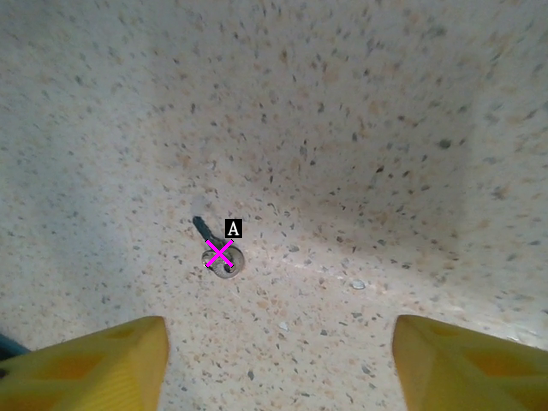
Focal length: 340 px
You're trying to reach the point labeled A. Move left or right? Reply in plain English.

The side of the gripper that the point labeled A is on is the left.

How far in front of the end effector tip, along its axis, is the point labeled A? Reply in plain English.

Counting only the direction the gripper points, the point labeled A is ahead of the jaw tips by 6 centimeters.

